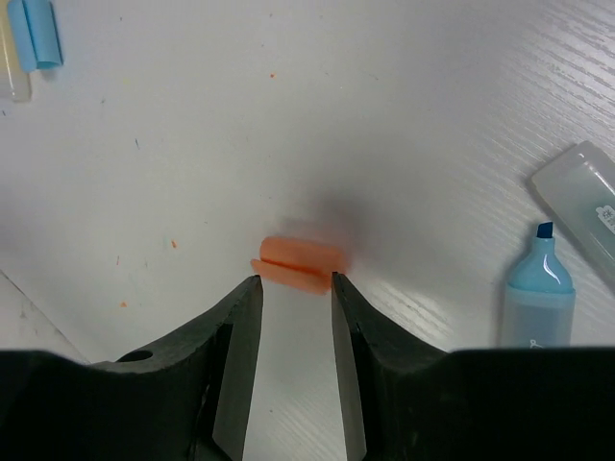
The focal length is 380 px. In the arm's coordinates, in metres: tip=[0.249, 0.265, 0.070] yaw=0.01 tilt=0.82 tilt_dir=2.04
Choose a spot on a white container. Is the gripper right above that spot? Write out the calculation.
White container: at (575, 184)
Where the gripper would land: (324, 266)
Offset right in the picture ≈ 0.094 m
Offset up in the picture ≈ 0.037 m
Picture right, in the arm's axes = (cos(yaw), sin(yaw)) = (cos(0.01), sin(0.01)) = (1.000, 0.010)
Picture up, in the arm's axes = (-sin(yaw), cos(yaw)) = (-0.010, 1.000)
Move = offset right × picture right + offset up × picture up = 0.094 × (1.000, 0.010) + 0.037 × (-0.010, 1.000) = (0.094, 0.038) m
New position = tip + move = (0.249, 0.265) + (0.094, 0.038) = (0.343, 0.303) m
Length of the move = √(0.094² + 0.038²) = 0.101 m
Lined up (within 0.02 m)? 0.101 ≥ 0.02, so no
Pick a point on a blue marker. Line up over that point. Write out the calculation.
Blue marker: at (539, 303)
Where the gripper would land: (324, 266)
Offset right in the picture ≈ 0.087 m
Offset up in the picture ≈ -0.008 m
Picture right, in the arm's axes = (cos(yaw), sin(yaw)) = (cos(0.01), sin(0.01)) = (1.000, 0.010)
Picture up, in the arm's axes = (-sin(yaw), cos(yaw)) = (-0.010, 1.000)
Move = offset right × picture right + offset up × picture up = 0.087 × (1.000, 0.010) + (-0.008) × (-0.010, 1.000) = (0.087, -0.007) m
New position = tip + move = (0.249, 0.265) + (0.087, -0.007) = (0.336, 0.258) m
Length of the move = √(0.087² + (-0.007)²) = 0.087 m
Lined up already (within 0.02 m)? 0.087 ≥ 0.02, so no
